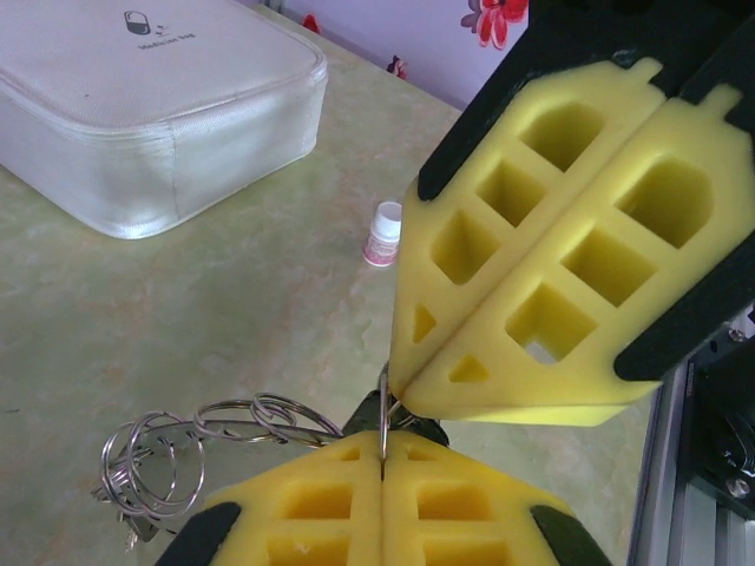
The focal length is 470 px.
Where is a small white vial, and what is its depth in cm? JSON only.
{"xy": [381, 248], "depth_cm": 38.2}
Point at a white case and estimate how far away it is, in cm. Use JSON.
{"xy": [145, 109], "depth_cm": 30.6}
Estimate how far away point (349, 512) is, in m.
0.065
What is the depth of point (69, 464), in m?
0.237
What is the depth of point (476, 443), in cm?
30.6
